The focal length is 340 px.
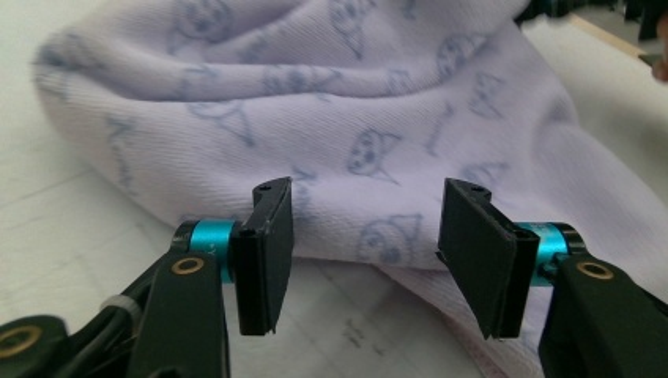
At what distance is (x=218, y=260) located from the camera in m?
0.072

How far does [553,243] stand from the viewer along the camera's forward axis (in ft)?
0.255

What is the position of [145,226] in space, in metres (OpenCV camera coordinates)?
(-0.060, 0.012, 0.109)

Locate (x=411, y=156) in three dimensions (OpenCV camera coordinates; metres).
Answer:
(0.037, -0.015, 0.164)

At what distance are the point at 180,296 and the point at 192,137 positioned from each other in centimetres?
6.3

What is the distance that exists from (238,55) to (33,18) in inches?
4.52

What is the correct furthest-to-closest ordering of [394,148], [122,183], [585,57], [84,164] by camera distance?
[585,57]
[394,148]
[84,164]
[122,183]

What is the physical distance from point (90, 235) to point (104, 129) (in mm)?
40

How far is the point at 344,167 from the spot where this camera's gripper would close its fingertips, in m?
0.035

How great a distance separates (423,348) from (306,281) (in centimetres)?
4.6

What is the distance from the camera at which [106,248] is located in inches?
4.53

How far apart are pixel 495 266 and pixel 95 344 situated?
0.251 feet

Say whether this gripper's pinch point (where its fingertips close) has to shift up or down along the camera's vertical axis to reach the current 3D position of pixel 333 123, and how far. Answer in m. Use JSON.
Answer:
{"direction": "up", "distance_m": 0.035}

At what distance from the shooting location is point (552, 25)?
32.6 centimetres

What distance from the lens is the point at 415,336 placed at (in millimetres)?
119

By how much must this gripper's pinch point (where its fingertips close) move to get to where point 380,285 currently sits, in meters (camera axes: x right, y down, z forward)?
(0.006, 0.026, 0.003)

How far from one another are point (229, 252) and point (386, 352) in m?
0.070

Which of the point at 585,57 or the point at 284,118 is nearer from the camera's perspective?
the point at 284,118

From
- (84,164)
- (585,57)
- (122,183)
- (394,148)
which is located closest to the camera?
(122,183)

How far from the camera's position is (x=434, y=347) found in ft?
0.389

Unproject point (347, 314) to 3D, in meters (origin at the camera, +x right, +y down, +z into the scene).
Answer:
(0.005, 0.044, 0.119)

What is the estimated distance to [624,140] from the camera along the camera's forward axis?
0.227 metres

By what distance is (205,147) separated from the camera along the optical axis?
111 millimetres

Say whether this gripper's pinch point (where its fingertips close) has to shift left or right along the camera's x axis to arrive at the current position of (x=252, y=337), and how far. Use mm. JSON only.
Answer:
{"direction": "left", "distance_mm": 35}

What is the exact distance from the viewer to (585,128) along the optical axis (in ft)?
0.741
